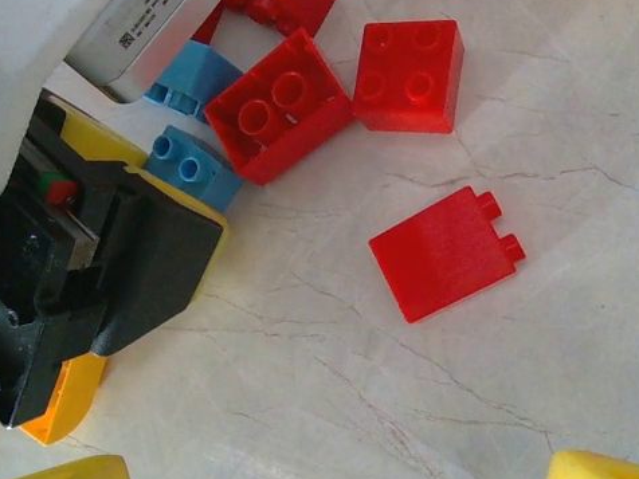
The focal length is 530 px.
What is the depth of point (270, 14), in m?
0.19
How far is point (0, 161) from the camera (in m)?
0.12
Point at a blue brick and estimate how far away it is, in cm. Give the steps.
Location: (183, 160)
Endpoints: (153, 144), (236, 190)
Size in the image = sqrt((236 - 153)**2 + (190 - 144)**2) = 95 px
Actual size ~ 3.6 cm
Distance from the camera = focal length * actual size / size in the image = 530 * 3.6 / 95 = 20.1 cm
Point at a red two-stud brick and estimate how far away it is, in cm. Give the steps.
Location: (439, 256)
Endpoints: (388, 281), (493, 228)
Size in the image = sqrt((493 - 388)**2 + (281 - 228)**2) = 118 px
Actual size ~ 3.7 cm
Distance from the camera = focal length * actual size / size in the image = 530 * 3.7 / 118 = 16.6 cm
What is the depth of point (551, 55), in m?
0.17
